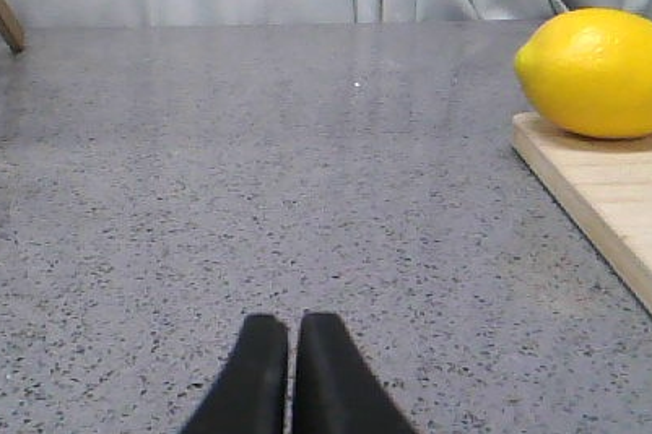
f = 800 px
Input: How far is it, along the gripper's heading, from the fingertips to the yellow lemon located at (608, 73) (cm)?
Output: 26.4cm
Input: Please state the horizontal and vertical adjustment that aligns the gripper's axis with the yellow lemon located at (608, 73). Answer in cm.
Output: 15.1cm right, 3.0cm down
